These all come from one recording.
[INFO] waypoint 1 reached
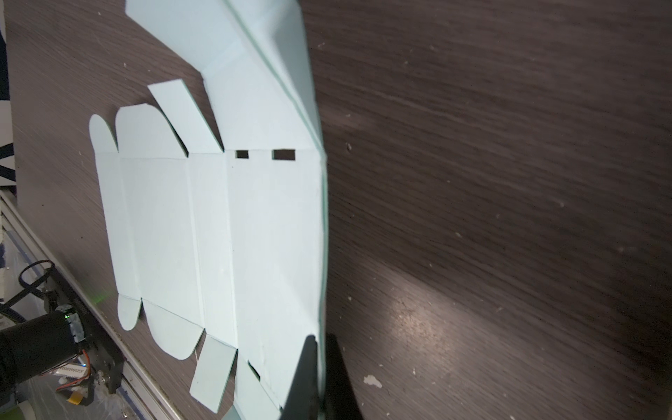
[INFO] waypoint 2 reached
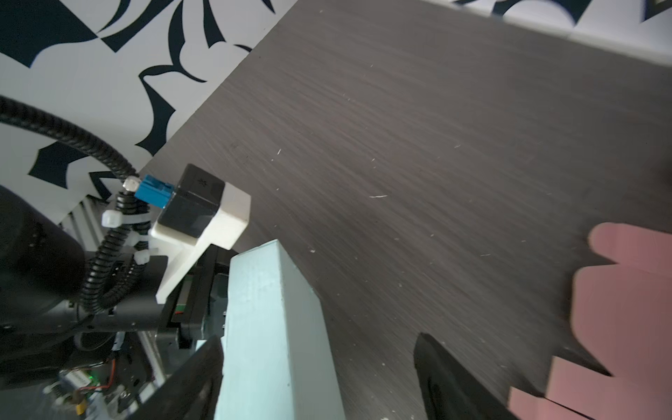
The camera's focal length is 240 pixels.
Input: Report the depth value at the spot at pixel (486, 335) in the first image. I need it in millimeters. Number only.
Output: 112
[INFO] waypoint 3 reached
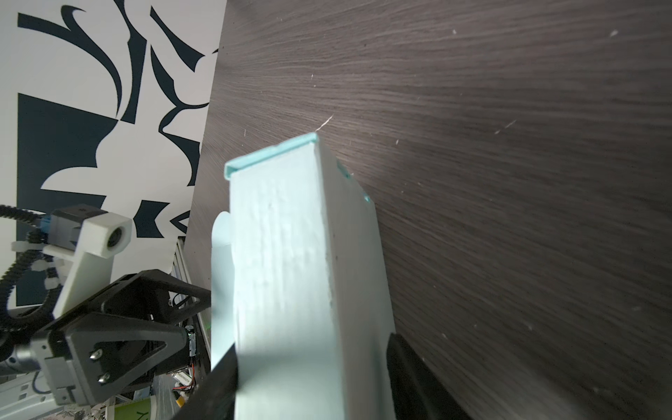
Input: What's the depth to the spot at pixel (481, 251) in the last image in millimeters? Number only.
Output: 117
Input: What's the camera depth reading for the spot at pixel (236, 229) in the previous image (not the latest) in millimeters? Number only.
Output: 150
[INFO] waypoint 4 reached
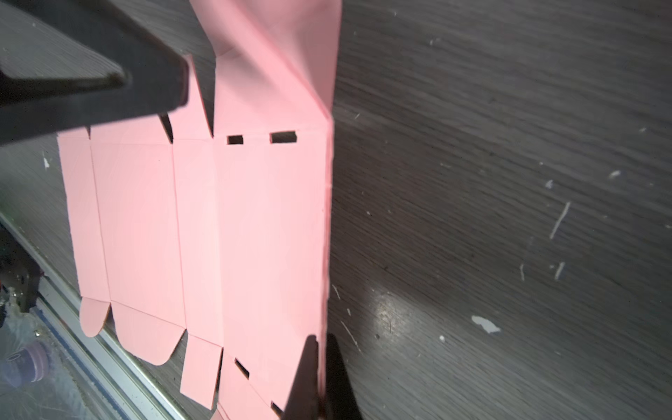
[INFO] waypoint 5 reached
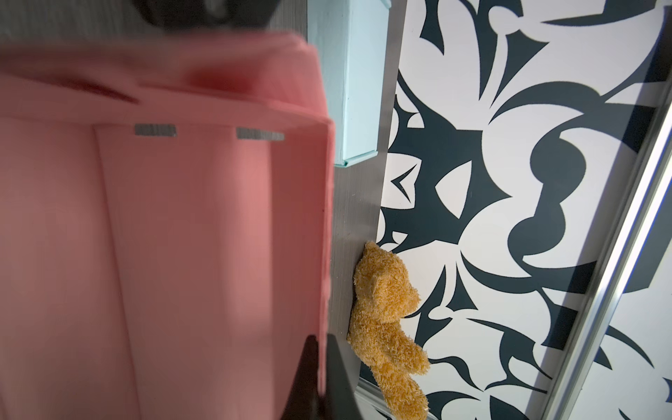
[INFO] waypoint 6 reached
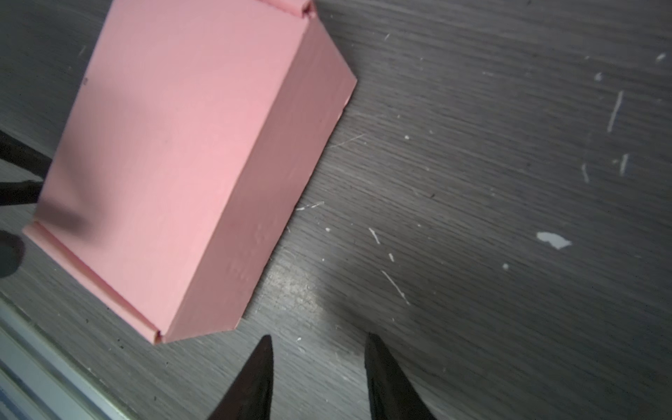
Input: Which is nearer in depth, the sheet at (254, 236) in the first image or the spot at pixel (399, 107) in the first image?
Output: spot at pixel (399, 107) in the first image
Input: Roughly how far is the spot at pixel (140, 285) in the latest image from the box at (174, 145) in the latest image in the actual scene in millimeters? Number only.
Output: 62
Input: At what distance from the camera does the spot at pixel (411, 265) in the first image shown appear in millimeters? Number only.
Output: 123
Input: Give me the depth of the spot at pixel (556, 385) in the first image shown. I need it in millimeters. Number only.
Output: 103
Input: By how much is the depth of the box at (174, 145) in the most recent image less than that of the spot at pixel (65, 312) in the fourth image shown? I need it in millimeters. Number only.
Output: 160
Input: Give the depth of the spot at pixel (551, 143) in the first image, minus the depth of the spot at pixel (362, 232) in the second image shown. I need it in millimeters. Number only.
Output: -226
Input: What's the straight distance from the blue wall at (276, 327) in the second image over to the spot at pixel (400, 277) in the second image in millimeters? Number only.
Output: 194
